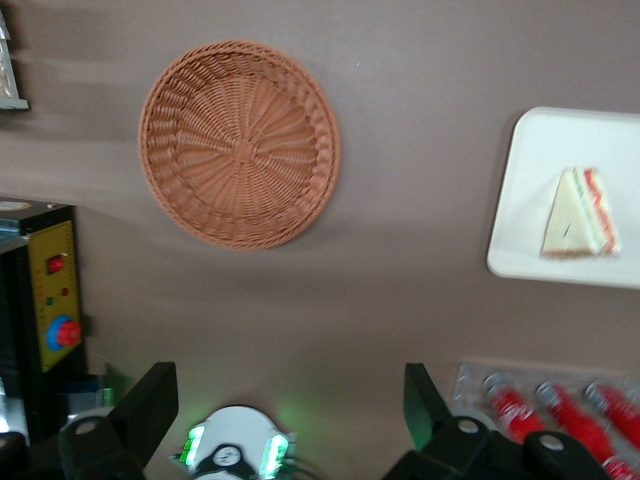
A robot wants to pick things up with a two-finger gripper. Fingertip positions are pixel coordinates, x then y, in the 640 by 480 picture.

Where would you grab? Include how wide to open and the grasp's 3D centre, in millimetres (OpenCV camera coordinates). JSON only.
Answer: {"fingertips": [[576, 259], [624, 213]], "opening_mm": 88, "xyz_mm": [402, -12, 558]}

